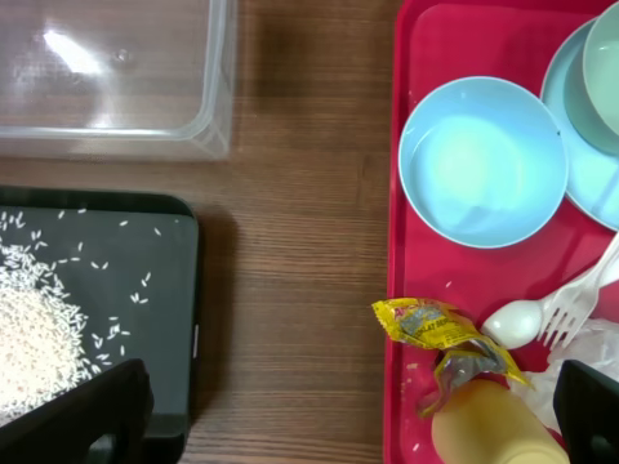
Does hugging the left side of the frame give less or more clearance from the black tray at (x=139, y=251) than hugging the right side? less
If you swept your gaze across the photo from one side edge to the other, which edge, left or right, should you start from to reach the light blue plate at (x=609, y=179) as early as possible? right
